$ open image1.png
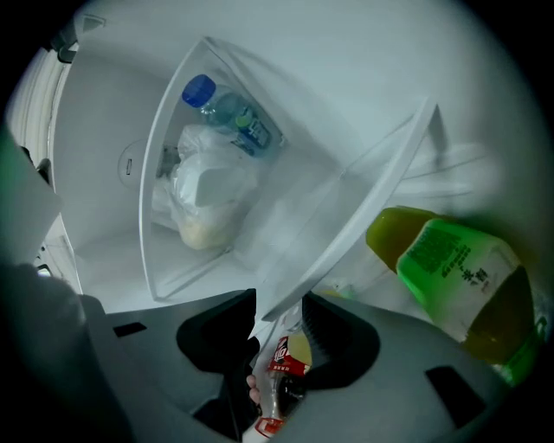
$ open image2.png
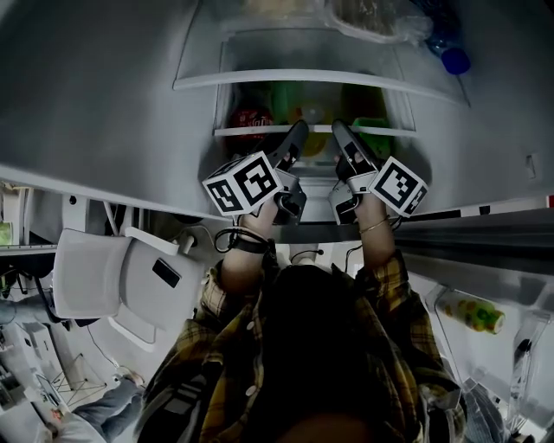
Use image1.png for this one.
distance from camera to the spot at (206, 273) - 12.9 inches.
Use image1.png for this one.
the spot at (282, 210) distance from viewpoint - 13.9 inches.
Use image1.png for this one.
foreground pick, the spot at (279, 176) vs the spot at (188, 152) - The spot at (188, 152).
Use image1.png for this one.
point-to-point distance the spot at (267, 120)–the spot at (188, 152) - 5.8 inches.
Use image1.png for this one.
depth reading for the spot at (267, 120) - 7.9 inches.
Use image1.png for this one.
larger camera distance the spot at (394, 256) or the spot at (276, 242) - The spot at (276, 242).
